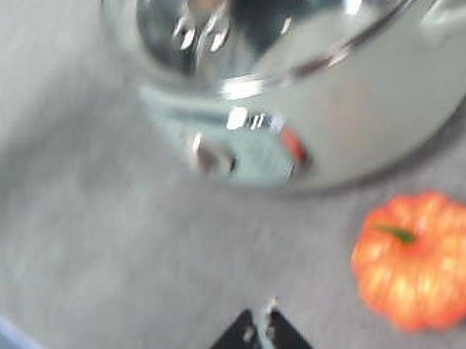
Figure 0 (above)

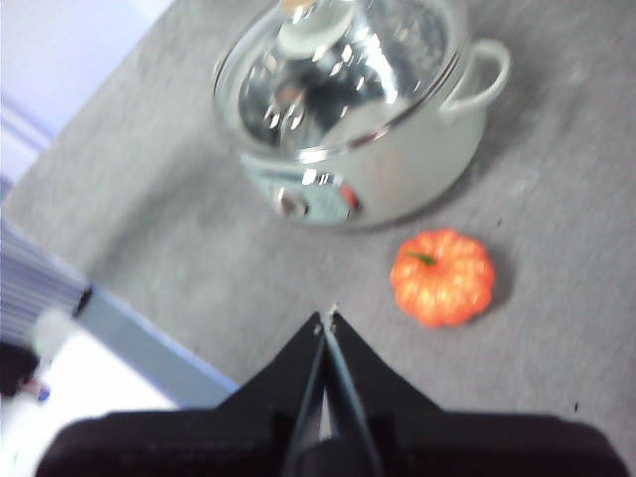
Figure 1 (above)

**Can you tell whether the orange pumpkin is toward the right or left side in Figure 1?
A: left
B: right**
B

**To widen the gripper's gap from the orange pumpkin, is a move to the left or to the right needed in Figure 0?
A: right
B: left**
B

